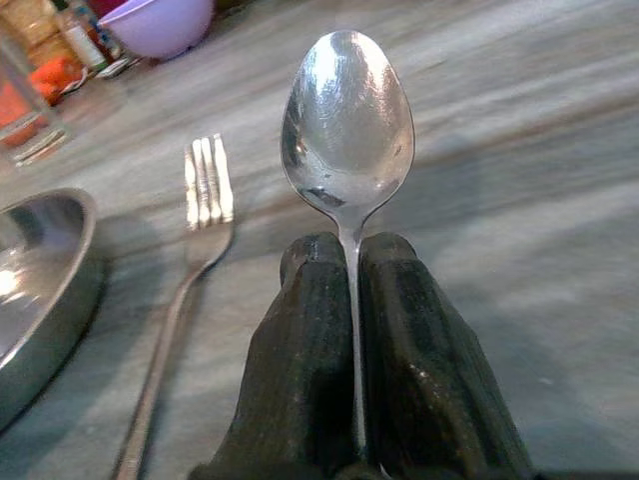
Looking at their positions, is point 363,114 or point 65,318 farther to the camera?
point 65,318

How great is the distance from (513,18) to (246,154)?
0.159m

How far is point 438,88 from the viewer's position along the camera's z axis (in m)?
0.191

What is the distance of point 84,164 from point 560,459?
1.140 feet

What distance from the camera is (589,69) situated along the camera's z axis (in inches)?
6.18

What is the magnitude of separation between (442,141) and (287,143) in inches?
2.82

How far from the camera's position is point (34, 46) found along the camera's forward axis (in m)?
0.589

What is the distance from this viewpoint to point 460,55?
0.206 metres

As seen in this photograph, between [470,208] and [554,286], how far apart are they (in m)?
0.037

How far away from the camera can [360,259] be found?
0.318 ft

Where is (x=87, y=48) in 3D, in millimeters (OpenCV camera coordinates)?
(-317, -254, 560)

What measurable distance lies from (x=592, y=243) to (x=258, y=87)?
241mm

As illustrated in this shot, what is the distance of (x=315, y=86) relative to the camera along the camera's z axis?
0.394ft

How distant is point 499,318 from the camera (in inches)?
3.99

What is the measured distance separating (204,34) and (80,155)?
8.80 inches

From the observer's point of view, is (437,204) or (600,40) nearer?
(437,204)

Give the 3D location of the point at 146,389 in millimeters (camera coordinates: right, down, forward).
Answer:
(-54, 49, 128)

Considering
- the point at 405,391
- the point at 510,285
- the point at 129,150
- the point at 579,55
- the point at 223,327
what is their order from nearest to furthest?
the point at 405,391 < the point at 510,285 < the point at 223,327 < the point at 579,55 < the point at 129,150

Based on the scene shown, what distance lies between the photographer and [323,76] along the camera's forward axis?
4.75 inches

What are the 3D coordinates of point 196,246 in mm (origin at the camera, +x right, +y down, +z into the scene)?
(-52, 6, 173)

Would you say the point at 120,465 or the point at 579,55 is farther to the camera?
the point at 579,55

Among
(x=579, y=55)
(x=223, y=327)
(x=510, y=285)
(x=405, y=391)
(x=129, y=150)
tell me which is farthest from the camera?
(x=129, y=150)

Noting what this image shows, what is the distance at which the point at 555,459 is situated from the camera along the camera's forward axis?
0.077 metres
